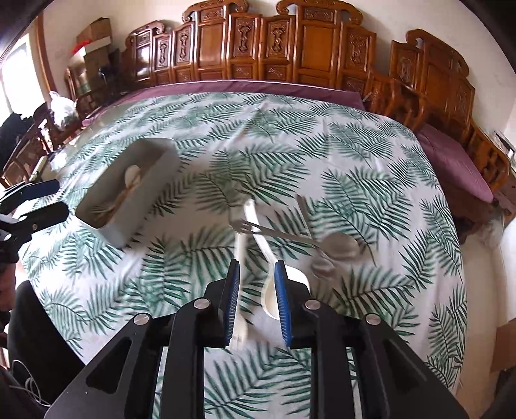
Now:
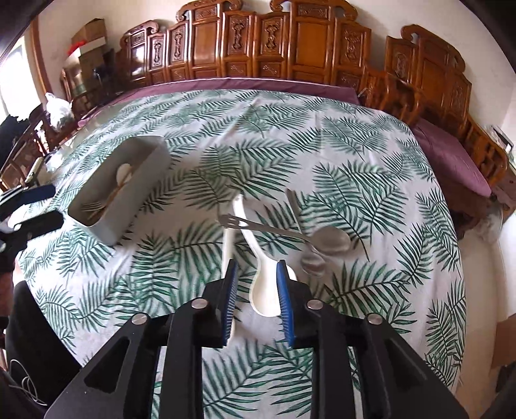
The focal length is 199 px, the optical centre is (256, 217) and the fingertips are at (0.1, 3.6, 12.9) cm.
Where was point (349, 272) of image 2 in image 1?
[356, 277]
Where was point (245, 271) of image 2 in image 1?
[257, 275]
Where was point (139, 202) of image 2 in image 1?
[149, 205]
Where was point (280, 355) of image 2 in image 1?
[291, 356]
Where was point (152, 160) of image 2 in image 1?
[162, 163]
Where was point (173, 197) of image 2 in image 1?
[183, 200]
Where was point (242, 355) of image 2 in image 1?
[254, 357]
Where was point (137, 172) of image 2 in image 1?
[147, 174]
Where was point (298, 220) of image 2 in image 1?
[308, 225]
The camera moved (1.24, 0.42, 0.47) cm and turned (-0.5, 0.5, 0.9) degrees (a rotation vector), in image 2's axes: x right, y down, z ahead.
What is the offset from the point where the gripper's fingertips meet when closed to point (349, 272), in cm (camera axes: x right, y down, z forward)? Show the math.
Match in image 1: (356, 277)
Lens distortion: too large to triangulate
Estimated depth ≈ 21.4 cm
Right of the camera ≈ 11.1 cm
Down from the camera ≈ 6.6 cm
Offset = (right, down, depth) − fingertips = (11.1, 6.6, 21.4) − (0.1, 3.6, 12.9) = (11.0, 3.0, 8.5) cm
If I closed now, would that point be between the fingertips? no
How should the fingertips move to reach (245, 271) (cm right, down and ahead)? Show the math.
Match in image 1: (257, 275)
Lens distortion: small
With the camera's turn undone = (257, 275) rotated by (0.5, -0.5, -0.9) degrees = (256, 273)
Disparity in x = 256 − 245 = 11 px
Pixels from centre = 256 − 256 = 0 px
Depth = (focal length × move right − pixels from centre × move ahead) / disparity = (199 × 1.24 − 0 × 0.47) / 11 = (246.76 − 0) / 11 = 246.76 / 11 = 22.4 cm
Right of the camera ≈ -1.3 cm
Down from the camera ≈ 6.3 cm
Offset = (right, down, depth) − fingertips = (-1.3, 6.3, 22.4) − (0.1, 3.6, 12.9) = (-1.4, 2.7, 9.5) cm
If I closed now, would that point be between the fingertips? no
